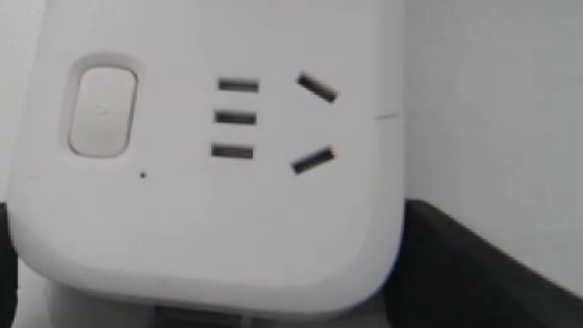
[request] If the image centre were the origin and the x-axis pointed right, would the switch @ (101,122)'s x value be positive or negative?
[reply] negative
[request] If the robot grabbed the switch when it meant to grab the power strip, did it err to the left or right?
[reply] left
